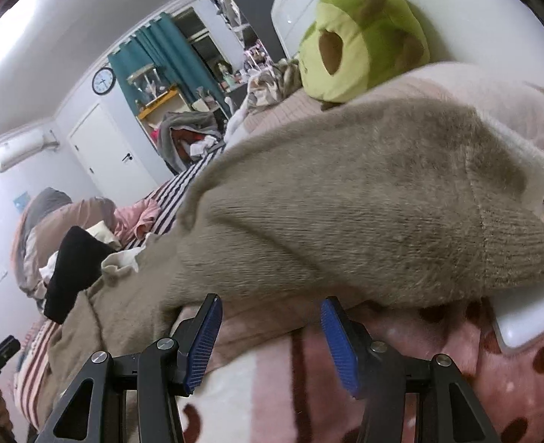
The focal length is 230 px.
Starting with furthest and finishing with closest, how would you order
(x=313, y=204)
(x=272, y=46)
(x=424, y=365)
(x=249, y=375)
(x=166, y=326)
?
(x=272, y=46) → (x=166, y=326) → (x=249, y=375) → (x=313, y=204) → (x=424, y=365)

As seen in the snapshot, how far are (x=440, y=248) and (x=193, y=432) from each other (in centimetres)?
20.8

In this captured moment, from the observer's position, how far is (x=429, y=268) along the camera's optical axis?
89 mm

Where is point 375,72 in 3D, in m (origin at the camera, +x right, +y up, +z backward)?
(0.146, 0.213, -0.256)

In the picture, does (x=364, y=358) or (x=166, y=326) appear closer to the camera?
(x=364, y=358)

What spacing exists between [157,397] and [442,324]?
0.149 meters

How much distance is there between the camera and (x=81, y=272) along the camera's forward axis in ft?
1.660

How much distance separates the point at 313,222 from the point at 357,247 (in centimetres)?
2.7

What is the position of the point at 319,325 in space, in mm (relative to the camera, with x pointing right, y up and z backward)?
(36, -77, -159)

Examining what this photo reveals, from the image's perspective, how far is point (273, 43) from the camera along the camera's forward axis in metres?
1.132

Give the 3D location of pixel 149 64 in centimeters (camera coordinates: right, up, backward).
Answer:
(-149.5, 199.7, -211.0)

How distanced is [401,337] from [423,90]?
0.171 meters

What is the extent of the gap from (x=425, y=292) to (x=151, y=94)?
10.593 feet

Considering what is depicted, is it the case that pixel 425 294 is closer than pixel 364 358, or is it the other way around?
pixel 364 358

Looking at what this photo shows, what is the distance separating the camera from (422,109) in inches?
4.34

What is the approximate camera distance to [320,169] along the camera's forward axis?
0.137 metres

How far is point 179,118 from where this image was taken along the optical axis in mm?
1838

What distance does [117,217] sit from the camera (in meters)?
0.736

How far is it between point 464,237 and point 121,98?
367.5 cm

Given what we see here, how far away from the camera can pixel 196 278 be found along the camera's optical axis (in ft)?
0.526

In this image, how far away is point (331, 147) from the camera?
142 mm

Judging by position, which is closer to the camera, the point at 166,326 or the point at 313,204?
the point at 313,204

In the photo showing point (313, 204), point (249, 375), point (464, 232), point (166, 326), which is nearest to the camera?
point (464, 232)
